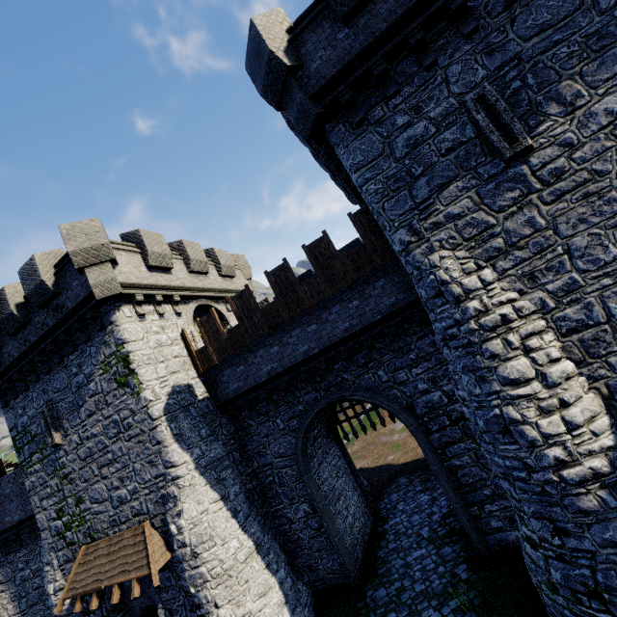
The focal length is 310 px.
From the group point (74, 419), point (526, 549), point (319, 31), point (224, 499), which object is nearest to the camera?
point (526, 549)

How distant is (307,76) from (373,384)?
9951 mm

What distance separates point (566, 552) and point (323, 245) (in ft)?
33.2

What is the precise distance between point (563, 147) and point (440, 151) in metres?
2.47

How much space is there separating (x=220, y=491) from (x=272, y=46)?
14197 mm

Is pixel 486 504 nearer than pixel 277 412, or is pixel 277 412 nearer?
pixel 486 504

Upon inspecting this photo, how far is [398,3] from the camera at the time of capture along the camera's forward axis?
24.3ft

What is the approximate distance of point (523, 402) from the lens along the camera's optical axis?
656 cm

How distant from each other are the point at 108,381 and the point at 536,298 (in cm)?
1441

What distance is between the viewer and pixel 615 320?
6.37 metres

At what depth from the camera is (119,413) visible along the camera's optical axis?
1204 centimetres

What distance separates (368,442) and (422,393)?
60.7 ft

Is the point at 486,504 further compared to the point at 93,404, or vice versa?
the point at 93,404

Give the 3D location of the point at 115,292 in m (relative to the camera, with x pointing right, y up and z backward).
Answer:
(-7.43, 0.61, -11.86)

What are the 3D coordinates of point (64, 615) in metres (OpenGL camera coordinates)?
(-10.48, -13.16, -13.23)

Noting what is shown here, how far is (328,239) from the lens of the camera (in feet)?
37.1

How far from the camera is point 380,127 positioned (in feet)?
26.5

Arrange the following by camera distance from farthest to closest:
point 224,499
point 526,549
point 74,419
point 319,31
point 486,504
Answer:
point 74,419 → point 224,499 → point 486,504 → point 319,31 → point 526,549

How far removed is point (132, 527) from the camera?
11.7 m

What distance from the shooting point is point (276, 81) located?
863 centimetres

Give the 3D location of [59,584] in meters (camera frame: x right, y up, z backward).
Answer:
(-10.91, -12.09, -13.50)

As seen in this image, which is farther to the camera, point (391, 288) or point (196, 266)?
point (196, 266)

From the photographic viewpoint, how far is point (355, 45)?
25.6 ft
